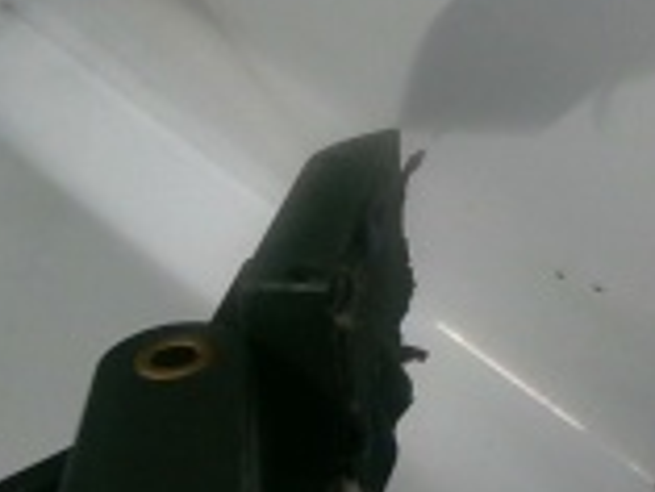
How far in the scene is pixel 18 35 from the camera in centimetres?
36.7

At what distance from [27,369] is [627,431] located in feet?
0.53

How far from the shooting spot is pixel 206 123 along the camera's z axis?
1.000ft

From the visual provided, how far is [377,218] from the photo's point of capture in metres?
0.09

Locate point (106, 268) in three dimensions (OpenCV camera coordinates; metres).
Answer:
(-0.063, 0.006, 0.284)

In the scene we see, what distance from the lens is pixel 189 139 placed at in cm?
31.2

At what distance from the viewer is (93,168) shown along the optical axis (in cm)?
31.1

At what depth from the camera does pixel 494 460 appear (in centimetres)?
22.3

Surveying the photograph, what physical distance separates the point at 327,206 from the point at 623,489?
0.507 ft

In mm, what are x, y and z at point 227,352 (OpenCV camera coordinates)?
(-7, 8, 74)

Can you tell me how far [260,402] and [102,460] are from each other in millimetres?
15

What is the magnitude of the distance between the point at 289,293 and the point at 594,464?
0.539 ft

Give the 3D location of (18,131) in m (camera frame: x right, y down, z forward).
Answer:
(-0.103, -0.040, 0.329)

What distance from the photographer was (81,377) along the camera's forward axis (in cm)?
26.1

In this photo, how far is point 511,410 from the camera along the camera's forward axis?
0.753ft

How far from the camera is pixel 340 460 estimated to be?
0.08 m

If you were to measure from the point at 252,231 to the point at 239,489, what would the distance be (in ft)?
0.73
